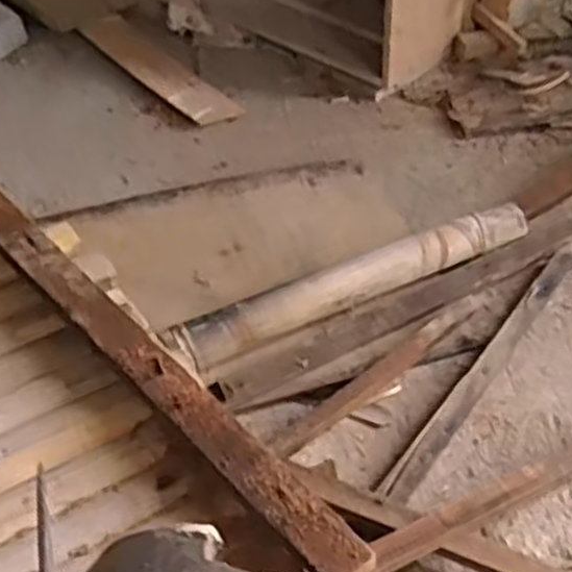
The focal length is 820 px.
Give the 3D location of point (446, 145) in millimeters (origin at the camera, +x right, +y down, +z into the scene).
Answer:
(277, -237, 1426)

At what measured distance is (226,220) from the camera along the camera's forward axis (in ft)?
4.199

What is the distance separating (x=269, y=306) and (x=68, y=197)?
47.3 cm

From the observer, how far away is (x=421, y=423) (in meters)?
0.994

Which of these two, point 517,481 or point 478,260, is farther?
point 478,260

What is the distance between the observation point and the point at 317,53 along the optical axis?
162.6cm

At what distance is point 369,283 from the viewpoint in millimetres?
1109

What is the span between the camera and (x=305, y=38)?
163.5 cm

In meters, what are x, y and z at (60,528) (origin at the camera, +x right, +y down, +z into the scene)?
(-0.130, 0.141, 0.477)

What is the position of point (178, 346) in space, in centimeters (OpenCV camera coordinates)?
(-12.9, 7.6, 102.1)

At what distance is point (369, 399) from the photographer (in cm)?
103.2

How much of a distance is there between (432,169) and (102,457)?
99.5cm

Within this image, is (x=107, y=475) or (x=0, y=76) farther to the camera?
(x=0, y=76)

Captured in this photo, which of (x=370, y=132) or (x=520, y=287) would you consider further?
(x=370, y=132)

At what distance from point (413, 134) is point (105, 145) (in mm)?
521

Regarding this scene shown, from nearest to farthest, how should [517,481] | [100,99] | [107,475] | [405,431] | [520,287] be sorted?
1. [107,475]
2. [517,481]
3. [405,431]
4. [520,287]
5. [100,99]

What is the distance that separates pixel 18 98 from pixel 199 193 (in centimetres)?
47.1

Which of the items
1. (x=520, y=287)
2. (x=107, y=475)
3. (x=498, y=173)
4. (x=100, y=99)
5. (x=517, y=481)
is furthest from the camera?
(x=100, y=99)

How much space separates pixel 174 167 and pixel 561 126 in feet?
2.181

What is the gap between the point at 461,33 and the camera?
1586 millimetres

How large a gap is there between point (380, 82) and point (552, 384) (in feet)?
2.333

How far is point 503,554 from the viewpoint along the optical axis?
82.7cm

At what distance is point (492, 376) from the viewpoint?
3.383 ft
